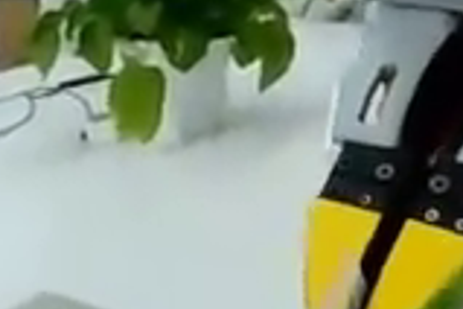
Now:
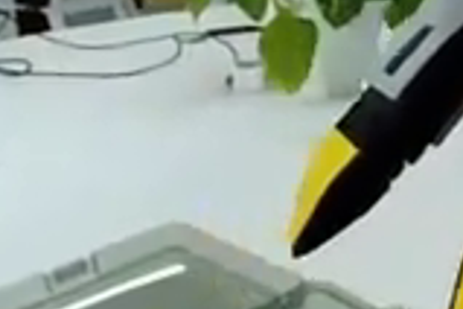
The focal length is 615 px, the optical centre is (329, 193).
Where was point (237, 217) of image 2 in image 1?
[99, 279]
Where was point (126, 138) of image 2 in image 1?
out of view
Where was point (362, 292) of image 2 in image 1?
out of view
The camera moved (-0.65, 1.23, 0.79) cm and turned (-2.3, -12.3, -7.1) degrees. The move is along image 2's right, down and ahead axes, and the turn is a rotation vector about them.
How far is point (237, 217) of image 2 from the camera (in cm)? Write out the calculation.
Match in image 1: (99, 279)
Lens distortion: too large to triangulate
Depth by eye ≈ 45.5 cm
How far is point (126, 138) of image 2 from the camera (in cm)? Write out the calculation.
Match in image 1: out of view, so can't triangulate
Depth by eye ≈ 58.8 cm
